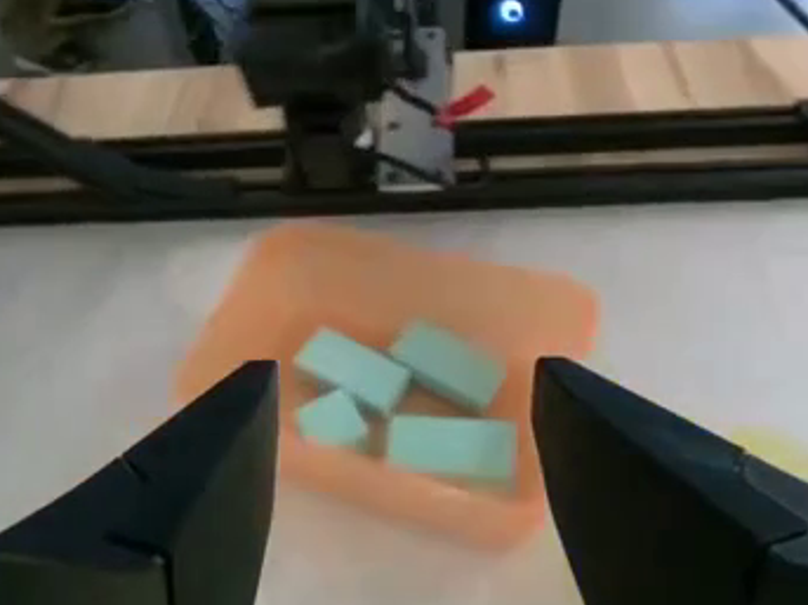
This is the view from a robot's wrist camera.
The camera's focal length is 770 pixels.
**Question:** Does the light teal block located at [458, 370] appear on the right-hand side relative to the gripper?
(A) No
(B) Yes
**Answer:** (B) Yes

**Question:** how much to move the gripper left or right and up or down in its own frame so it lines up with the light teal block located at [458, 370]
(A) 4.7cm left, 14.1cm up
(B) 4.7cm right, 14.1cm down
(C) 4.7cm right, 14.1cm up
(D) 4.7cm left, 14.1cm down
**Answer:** (B) 4.7cm right, 14.1cm down

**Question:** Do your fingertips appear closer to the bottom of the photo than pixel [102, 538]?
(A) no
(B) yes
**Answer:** (A) no

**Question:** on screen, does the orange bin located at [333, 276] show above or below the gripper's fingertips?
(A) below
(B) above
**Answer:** (B) above

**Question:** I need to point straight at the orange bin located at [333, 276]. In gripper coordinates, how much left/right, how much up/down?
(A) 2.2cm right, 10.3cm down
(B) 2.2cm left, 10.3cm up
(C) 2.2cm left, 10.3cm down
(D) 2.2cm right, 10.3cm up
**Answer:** (C) 2.2cm left, 10.3cm down

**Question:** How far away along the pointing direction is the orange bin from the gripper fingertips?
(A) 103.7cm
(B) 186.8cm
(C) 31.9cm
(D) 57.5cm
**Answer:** (C) 31.9cm

